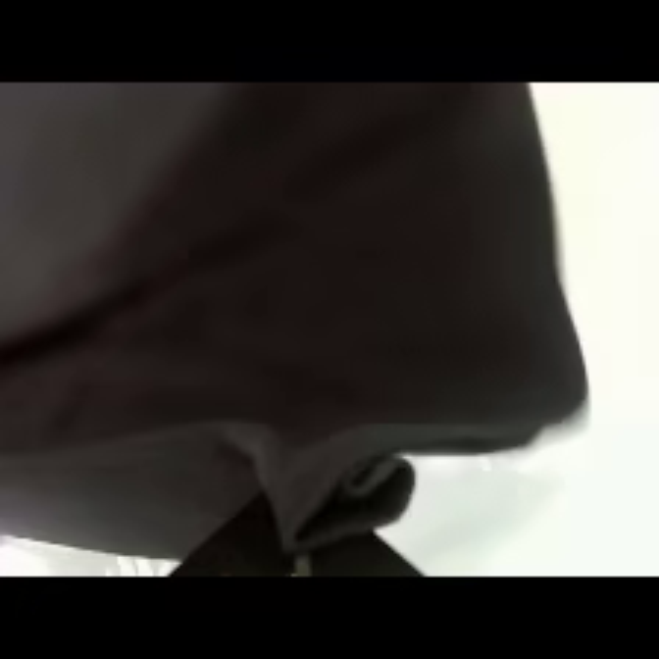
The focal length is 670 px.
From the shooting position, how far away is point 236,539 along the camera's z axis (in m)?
0.15

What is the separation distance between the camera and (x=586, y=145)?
0.19m

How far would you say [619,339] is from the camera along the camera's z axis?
19.6cm

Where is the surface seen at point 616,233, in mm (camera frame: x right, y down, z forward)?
(92, -37, 188)

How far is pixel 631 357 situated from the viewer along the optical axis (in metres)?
0.20

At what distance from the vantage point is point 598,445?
206mm

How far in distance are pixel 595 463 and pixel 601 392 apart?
2.4 cm

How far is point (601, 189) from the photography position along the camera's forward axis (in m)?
0.19

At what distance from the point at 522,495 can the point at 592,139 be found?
0.11 meters

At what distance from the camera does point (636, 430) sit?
200mm

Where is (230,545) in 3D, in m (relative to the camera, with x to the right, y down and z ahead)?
(-0.012, 0.038, 0.143)

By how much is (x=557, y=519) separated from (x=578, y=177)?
0.11 meters

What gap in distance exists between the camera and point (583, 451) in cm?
21.0

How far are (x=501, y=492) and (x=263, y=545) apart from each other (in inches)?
4.58

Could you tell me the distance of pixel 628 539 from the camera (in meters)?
0.21

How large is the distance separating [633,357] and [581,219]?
0.140 ft

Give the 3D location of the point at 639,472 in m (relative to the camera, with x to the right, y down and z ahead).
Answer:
(0.105, 0.032, 0.201)

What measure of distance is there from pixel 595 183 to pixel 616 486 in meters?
0.09
